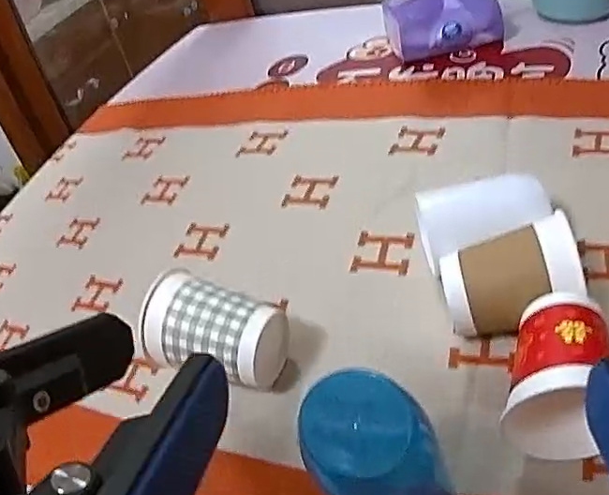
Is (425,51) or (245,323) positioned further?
(425,51)

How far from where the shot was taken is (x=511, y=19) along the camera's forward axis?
0.692m

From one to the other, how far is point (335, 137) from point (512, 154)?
0.604ft

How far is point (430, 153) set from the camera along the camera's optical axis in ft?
1.696

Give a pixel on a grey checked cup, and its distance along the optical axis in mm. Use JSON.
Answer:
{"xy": [213, 329], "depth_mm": 358}

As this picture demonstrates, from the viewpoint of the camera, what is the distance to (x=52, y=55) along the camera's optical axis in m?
1.325

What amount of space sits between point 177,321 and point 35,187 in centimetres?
45.6

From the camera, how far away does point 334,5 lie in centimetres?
90.7

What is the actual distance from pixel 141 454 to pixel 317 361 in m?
0.299

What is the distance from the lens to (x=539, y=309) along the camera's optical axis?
303mm

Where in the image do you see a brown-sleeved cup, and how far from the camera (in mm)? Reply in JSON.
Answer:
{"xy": [510, 279], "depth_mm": 322}

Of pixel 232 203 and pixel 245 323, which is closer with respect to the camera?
pixel 245 323

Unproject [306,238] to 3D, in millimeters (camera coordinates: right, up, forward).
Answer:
(2, 7, 480)

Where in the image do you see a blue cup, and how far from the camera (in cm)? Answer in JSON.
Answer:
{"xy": [379, 461], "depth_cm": 21.8}

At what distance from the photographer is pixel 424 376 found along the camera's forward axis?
352 mm

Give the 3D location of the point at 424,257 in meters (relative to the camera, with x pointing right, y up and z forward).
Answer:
(0.090, -0.008, 0.426)

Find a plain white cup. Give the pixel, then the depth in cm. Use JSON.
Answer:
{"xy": [479, 214], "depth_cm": 36.9}

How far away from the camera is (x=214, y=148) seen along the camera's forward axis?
63.4cm

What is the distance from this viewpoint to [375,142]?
556 millimetres

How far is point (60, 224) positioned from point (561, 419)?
55.3 centimetres

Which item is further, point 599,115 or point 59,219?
point 59,219

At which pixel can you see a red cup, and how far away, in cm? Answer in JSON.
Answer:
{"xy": [557, 367], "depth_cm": 25.7}
